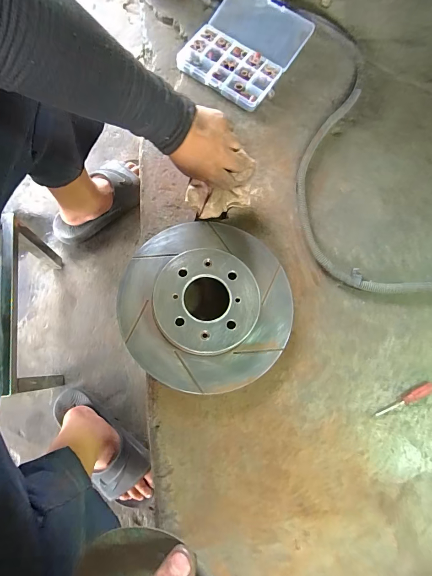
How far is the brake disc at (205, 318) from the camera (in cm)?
45.1
